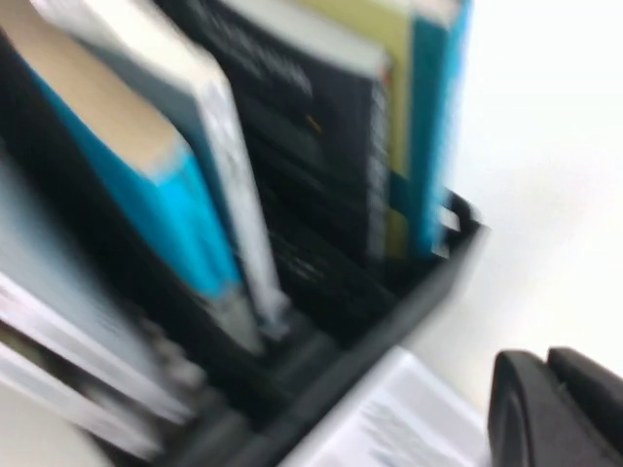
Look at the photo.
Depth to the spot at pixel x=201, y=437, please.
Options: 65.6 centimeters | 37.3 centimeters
37.3 centimeters
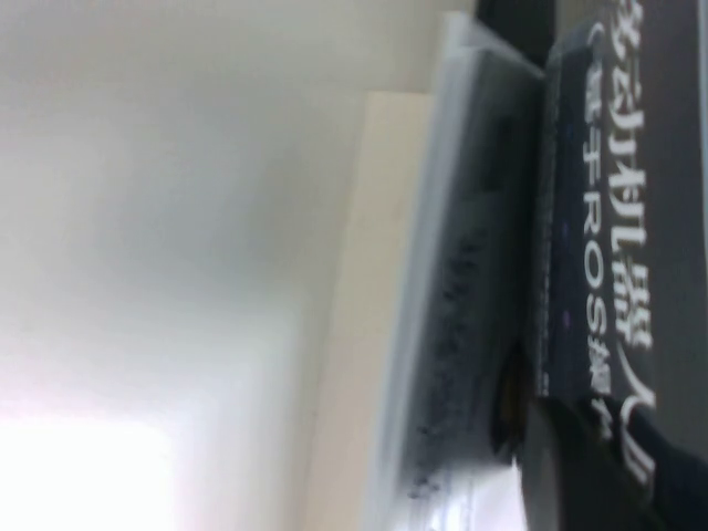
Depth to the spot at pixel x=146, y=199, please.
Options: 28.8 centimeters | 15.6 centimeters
15.6 centimeters
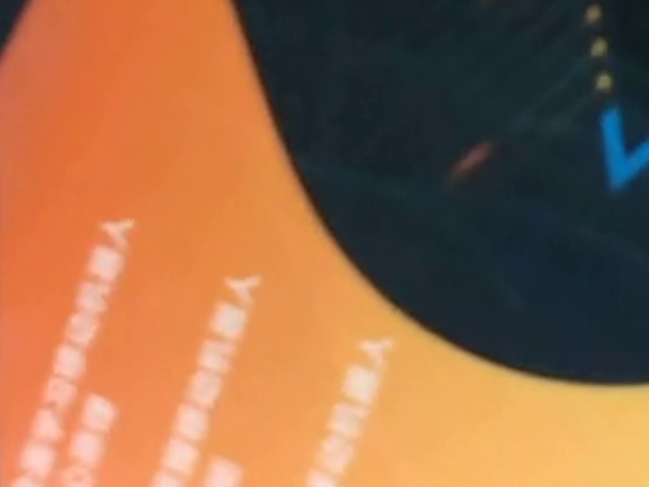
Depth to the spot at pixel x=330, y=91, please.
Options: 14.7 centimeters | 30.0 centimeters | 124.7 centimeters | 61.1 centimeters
14.7 centimeters
